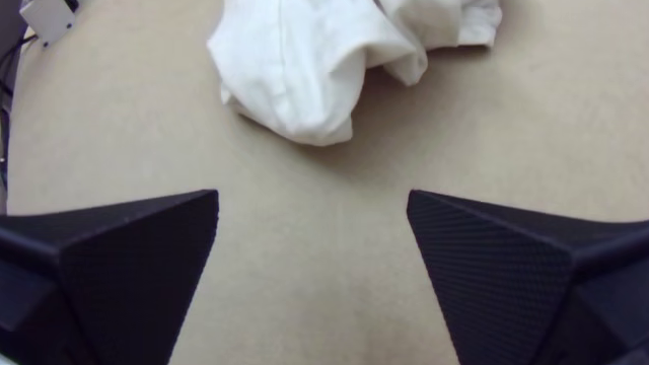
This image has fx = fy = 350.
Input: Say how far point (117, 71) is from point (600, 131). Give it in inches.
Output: approximately 14.4 in
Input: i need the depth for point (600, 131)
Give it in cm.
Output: approximately 16.3 cm
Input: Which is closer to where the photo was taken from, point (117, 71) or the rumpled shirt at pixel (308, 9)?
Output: the rumpled shirt at pixel (308, 9)
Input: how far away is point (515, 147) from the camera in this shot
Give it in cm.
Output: approximately 17.2 cm
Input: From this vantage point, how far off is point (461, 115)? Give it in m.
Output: approximately 0.185 m
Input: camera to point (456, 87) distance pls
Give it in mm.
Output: approximately 192 mm
